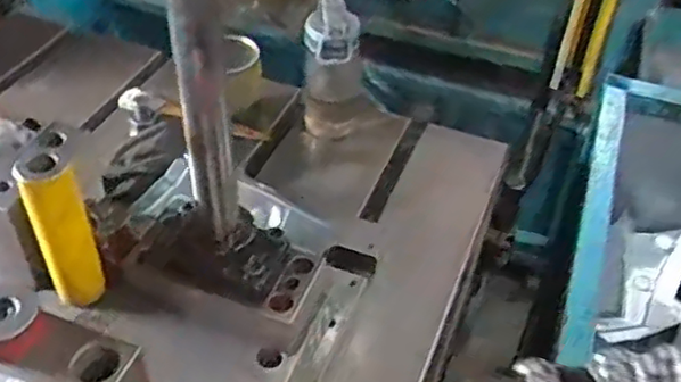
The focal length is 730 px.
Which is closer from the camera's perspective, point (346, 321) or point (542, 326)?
point (346, 321)

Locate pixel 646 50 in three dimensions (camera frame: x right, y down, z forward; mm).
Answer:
(1028, -473, 2464)

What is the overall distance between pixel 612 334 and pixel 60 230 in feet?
3.252

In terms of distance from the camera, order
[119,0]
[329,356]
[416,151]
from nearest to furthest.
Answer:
[329,356]
[416,151]
[119,0]

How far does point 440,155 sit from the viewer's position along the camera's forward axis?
0.943 metres

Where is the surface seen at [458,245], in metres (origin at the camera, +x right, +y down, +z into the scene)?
(0.148, 0.068, 0.924)

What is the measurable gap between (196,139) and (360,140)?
1.660 feet

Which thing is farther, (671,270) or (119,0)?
(119,0)

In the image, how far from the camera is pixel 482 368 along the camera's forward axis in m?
1.560

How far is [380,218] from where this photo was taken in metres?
0.862

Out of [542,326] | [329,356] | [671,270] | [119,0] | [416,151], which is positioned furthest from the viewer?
[119,0]

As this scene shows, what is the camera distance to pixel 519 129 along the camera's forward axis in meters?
2.061

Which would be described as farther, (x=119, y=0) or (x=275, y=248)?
(x=119, y=0)

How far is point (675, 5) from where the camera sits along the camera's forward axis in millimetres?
2428

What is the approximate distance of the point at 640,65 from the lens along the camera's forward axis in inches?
96.44

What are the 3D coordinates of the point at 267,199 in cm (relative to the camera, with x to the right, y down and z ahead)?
(-7.8, 0.9, 78.1)

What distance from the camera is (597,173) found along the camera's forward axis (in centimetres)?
102.6

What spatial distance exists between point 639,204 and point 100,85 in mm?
930

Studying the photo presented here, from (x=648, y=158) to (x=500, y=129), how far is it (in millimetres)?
862

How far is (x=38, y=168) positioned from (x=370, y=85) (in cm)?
151.6

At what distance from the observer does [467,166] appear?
3.142ft

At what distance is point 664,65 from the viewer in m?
2.531

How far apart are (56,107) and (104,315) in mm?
623
